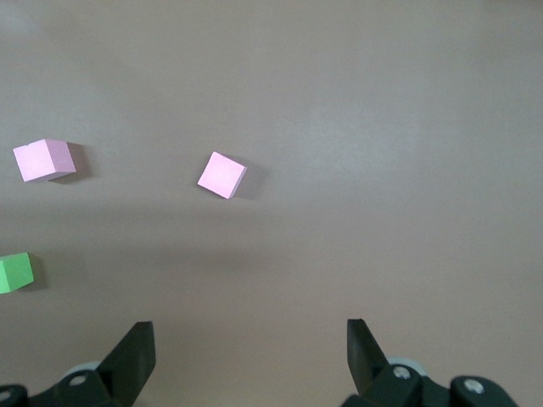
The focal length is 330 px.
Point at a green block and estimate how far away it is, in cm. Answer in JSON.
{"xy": [15, 267], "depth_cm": 60.9}
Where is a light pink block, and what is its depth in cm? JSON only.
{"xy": [223, 174], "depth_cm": 56.0}
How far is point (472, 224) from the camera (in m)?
0.61
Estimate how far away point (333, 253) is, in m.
0.63
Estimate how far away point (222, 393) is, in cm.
66.6
